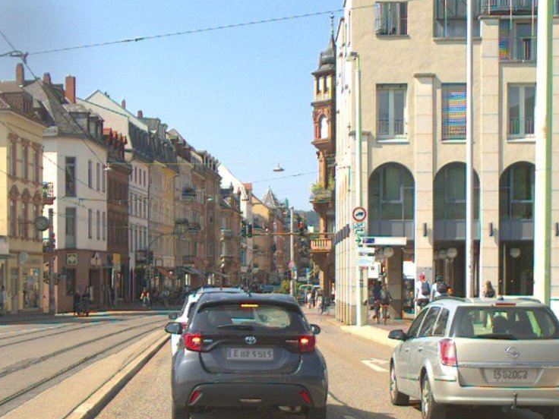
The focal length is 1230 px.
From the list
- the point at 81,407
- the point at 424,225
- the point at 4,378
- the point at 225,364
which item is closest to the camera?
the point at 225,364

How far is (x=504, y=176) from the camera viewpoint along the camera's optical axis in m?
54.6

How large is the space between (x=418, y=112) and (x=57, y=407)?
4088 centimetres

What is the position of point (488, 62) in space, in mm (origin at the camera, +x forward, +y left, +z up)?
(54432, -9125, 6096)

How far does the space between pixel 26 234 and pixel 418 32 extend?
3463cm

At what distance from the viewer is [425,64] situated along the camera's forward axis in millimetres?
54479

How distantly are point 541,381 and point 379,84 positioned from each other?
41.9 metres

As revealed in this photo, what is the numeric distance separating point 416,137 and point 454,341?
41.2 metres

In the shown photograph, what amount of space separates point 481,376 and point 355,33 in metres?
42.2

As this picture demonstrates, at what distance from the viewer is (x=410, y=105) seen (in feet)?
178

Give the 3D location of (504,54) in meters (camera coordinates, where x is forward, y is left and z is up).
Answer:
(56.72, -10.24, 6.71)

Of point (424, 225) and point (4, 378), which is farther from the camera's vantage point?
point (424, 225)

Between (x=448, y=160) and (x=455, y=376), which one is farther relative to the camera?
(x=448, y=160)

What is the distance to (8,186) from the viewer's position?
75478mm

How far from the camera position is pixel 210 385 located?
13.0 meters

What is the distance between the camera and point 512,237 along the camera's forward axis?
54249mm

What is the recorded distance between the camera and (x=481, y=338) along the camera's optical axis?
13425 millimetres

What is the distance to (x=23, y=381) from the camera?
778 inches

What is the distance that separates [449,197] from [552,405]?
41.6 metres

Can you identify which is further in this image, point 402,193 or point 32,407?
point 402,193

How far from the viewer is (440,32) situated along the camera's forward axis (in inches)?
2237

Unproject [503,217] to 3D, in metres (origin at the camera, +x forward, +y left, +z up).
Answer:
(54.63, -9.87, -0.36)

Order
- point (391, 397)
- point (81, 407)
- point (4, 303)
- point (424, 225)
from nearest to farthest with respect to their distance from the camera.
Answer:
point (81, 407) < point (391, 397) < point (424, 225) < point (4, 303)
